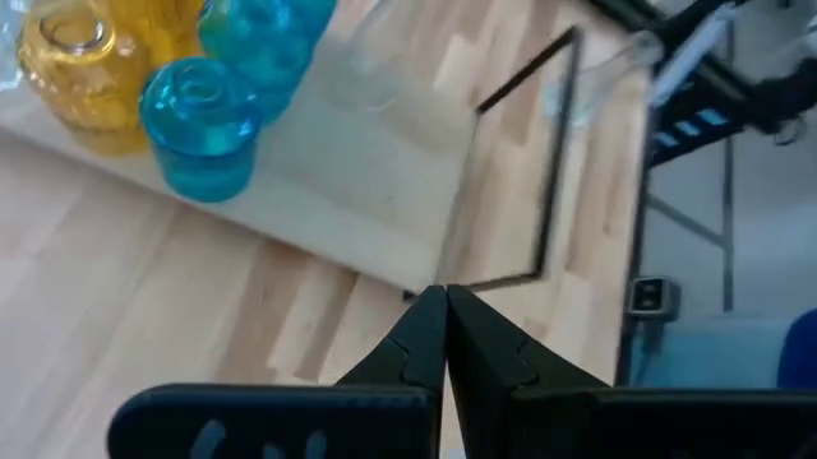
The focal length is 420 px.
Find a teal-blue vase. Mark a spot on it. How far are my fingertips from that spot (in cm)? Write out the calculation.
Where the fingertips would meet: at (449, 305), depth ≈ 11.0 cm
Teal-blue vase: at (199, 110), depth ≈ 21.6 cm
Ahead = object depth - fingertip depth = 21.6 - 11.0 = 10.6 cm
Right of the fingertips ≈ -12.1 cm
Down from the fingertips ≈ -8.4 cm
Total distance = √(ahead² + right² + down²) = √(10.6² + (-12.1)² + (-8.4)²) = 18.1 cm
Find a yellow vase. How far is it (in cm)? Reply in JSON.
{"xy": [83, 59], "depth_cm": 20.6}
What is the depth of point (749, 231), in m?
2.250
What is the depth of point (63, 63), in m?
0.204
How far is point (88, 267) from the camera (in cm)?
29.9
